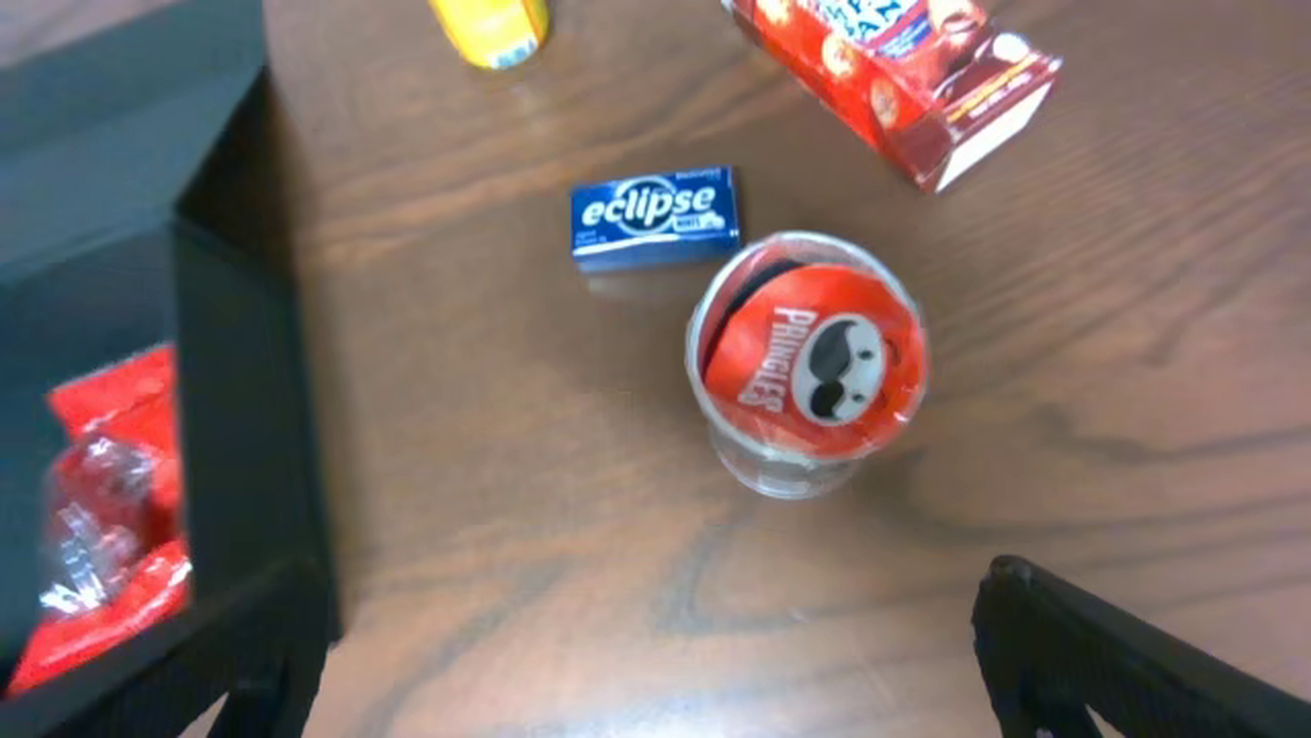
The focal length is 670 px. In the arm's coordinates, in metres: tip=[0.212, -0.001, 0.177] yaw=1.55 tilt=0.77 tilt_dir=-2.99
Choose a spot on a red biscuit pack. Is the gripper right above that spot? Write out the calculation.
Red biscuit pack: pixel (935, 80)
Where the gripper would land: (725, 599)
Error right in the picture ~ 0.098 m
Error up in the picture ~ 0.205 m
Picture right, in the arm's axes = (cos(yaw), sin(yaw)) = (cos(1.55), sin(1.55)) = (0.021, 1.000)
Picture up, in the arm's axes = (-sin(yaw), cos(yaw)) = (-1.000, 0.021)
Move = error right * picture right + error up * picture up = 0.098 * (0.021, 1.000) + 0.205 * (-1.000, 0.021) = (-0.203, 0.102) m
Target = tip + move = (0.212, -0.001) + (-0.203, 0.102) = (0.009, 0.101) m
Length of the move = sqrt((-0.203)**2 + 0.102**2) = 0.227 m
Lined up (within 0.02 m)? 0.227 >= 0.02, so no
